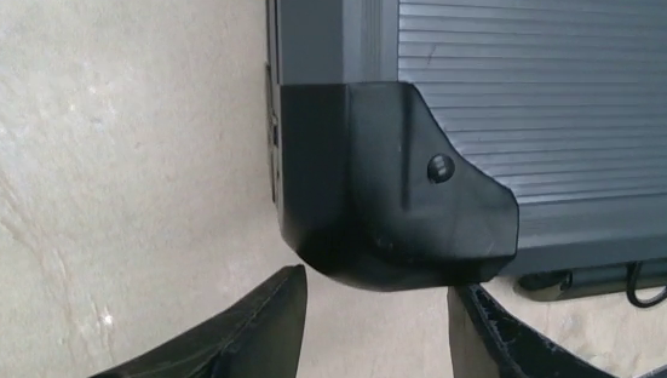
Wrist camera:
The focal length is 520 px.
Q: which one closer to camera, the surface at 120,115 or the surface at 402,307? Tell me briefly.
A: The surface at 120,115, I think.
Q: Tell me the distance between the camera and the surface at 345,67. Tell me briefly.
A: The camera is 9.2 centimeters from the surface at 345,67.
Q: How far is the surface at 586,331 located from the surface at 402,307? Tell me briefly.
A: Just about 10.3 centimeters.
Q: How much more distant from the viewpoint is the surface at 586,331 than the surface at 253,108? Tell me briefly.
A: I'd say 5.4 centimeters.
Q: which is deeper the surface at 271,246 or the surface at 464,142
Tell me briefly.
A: The surface at 271,246 is more distant.
